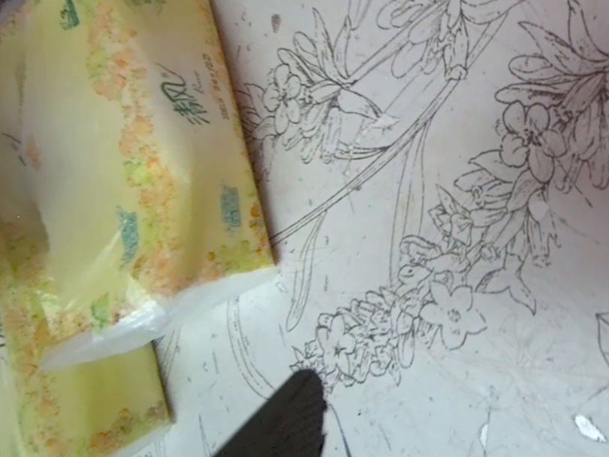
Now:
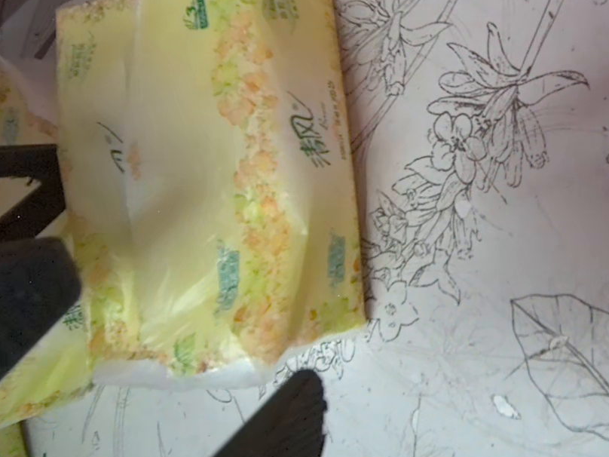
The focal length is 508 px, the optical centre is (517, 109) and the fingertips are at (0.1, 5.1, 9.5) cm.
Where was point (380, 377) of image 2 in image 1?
[443, 386]
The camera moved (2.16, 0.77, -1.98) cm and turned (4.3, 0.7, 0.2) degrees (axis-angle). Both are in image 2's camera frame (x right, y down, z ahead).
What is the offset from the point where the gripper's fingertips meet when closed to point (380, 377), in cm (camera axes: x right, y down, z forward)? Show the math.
Same point in image 1: (443, 386)
Lens distortion: small
Corrected for the turn = (443, 386) rotated by (-4.3, -0.7, -0.2) degrees = (434, 439)
Parallax in y = 439 - 377 = 62 px
Pixels from centre = 439 - 109 = 330 px
Depth = (focal length × move down - pixels from centre × move ahead) / parallax = (508 × 0.77 - 330 × (-1.98)) / 62 = (391.16 - (-653.4)) / 62 = 1044.56 / 62 = 16.8 cm
Right of the camera ≈ -4.5 cm
Down from the camera ≈ 8.3 cm
From the fingertips = (right, down, depth) - fingertips = (-4.5, 8.3, 16.8) - (0.1, 5.1, 9.5) = (-4.6, 3.2, 7.3) cm
Would closing now pinch that exact spot? no
